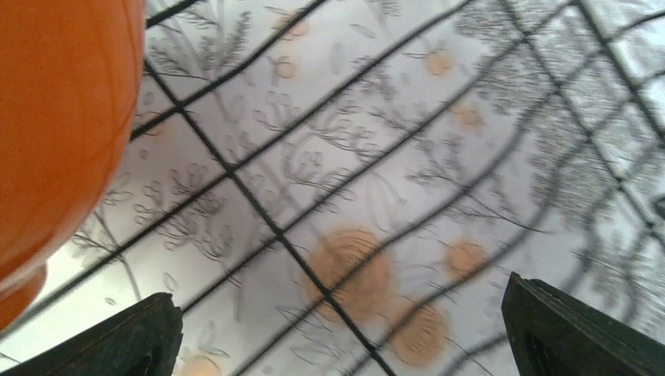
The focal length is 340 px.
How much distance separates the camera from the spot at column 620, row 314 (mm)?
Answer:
It's roughly 175 mm from the lens.
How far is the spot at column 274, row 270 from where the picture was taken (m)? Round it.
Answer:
0.13 m from the camera.
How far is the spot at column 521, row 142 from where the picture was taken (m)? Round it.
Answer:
0.17 m or so.
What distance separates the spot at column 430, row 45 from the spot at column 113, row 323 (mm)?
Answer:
About 158 mm.
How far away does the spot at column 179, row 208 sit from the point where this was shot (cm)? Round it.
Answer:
Roughly 12 cm from the viewpoint.
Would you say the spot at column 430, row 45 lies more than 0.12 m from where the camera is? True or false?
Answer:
True.
